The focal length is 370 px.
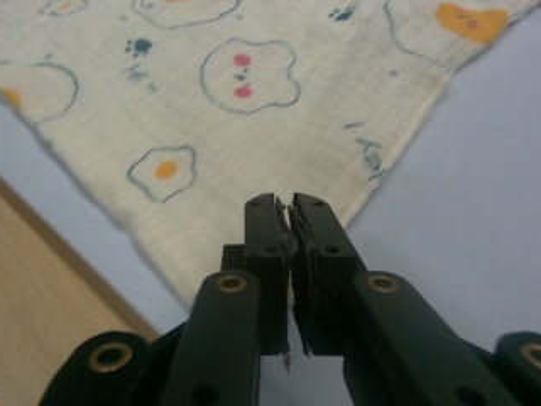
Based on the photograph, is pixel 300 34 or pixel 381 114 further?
pixel 300 34

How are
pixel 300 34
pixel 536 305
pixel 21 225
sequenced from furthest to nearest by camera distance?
pixel 300 34 → pixel 21 225 → pixel 536 305

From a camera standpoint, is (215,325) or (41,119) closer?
(215,325)

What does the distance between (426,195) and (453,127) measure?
0.132ft

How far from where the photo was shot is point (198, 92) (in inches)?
7.40

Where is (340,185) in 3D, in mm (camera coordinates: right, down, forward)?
(28, -7, 150)

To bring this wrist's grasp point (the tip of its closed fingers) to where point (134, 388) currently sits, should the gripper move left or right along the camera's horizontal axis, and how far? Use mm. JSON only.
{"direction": "left", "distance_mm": 22}

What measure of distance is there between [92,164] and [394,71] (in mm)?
153

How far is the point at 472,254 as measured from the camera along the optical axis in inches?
5.26

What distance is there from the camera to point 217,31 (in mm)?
216

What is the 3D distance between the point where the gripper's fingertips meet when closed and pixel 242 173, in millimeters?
54

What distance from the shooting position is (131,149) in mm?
168

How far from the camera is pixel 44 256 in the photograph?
0.478ft

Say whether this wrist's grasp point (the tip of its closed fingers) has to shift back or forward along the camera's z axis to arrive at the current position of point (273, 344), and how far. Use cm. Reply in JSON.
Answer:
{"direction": "back", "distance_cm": 3.4}

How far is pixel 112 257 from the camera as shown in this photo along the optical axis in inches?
5.60

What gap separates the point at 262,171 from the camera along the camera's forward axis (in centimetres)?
16.0

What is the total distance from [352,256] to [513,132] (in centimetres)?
12.8

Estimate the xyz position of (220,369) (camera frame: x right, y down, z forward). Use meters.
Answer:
(-0.007, 0.023, 0.051)

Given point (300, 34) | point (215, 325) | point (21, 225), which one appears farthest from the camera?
point (300, 34)

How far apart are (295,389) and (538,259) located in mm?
95

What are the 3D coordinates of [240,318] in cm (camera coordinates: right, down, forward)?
(-0.5, 1.9, 6.1)

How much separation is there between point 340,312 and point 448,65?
0.161 m

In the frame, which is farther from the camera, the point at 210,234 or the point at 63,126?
the point at 63,126

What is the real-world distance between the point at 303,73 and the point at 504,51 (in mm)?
103

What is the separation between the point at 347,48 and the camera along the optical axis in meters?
0.202

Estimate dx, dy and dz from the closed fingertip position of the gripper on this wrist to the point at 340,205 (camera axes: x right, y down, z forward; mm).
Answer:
(24, -8, 31)

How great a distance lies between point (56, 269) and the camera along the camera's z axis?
143 mm
